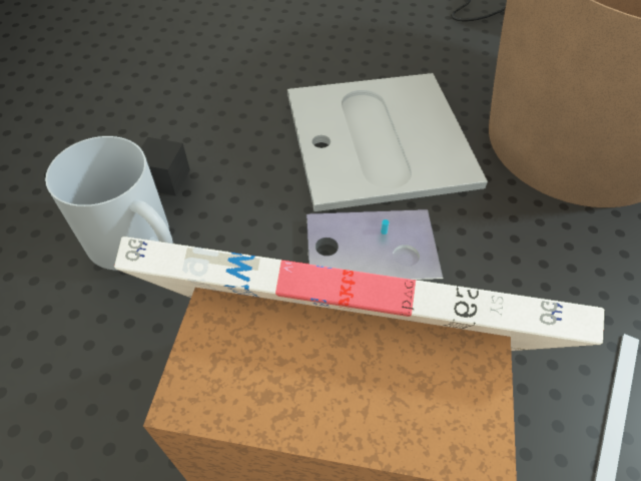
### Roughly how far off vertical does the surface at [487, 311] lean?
around 65 deg

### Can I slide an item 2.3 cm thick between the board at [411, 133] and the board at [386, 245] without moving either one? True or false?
false

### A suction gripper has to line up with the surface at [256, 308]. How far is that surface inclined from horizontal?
around 0 deg

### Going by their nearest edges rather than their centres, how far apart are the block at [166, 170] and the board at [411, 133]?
around 11.0 cm

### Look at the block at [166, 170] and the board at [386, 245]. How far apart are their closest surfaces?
around 12.6 cm

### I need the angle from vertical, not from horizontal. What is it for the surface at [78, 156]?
around 0 deg

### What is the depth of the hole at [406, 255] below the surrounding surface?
around 0.4 cm

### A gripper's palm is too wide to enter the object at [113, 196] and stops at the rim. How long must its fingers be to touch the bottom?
around 8.0 cm

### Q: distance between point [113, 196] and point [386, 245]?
around 24.5 cm

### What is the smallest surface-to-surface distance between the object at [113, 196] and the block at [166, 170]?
around 1.8 cm

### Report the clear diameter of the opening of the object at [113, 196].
around 7.1 cm

